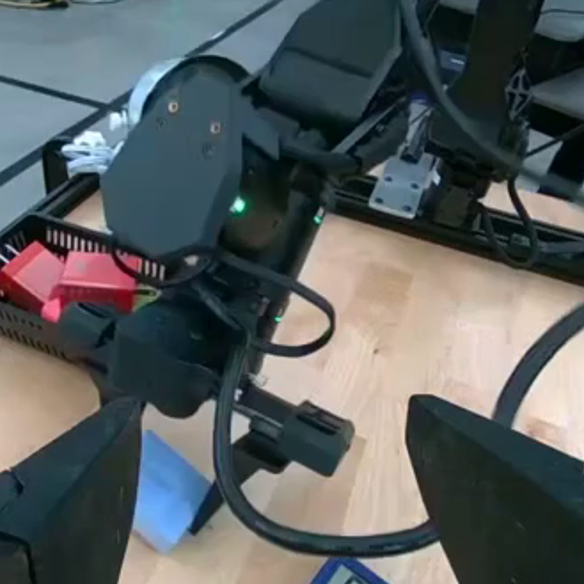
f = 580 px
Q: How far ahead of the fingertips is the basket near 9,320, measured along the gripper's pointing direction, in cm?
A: 30.4 centimeters
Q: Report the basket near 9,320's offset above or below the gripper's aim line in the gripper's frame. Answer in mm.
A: 94 millimeters down
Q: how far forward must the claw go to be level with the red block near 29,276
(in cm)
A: 34.5 centimeters
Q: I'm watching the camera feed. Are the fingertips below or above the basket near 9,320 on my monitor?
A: below
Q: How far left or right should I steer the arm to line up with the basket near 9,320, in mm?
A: 166 millimeters to the left
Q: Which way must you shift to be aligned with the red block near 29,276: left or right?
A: left
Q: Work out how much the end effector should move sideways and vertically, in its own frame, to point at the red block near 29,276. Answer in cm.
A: 16.2 centimeters to the left / 7.2 centimeters down
